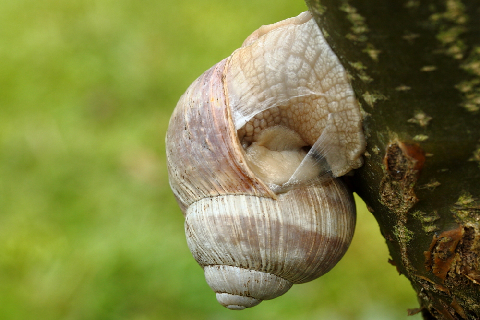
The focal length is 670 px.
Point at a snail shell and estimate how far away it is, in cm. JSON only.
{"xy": [266, 162], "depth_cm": 10.0}
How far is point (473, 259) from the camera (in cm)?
8.7
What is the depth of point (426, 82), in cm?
7.6
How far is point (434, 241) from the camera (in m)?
0.089
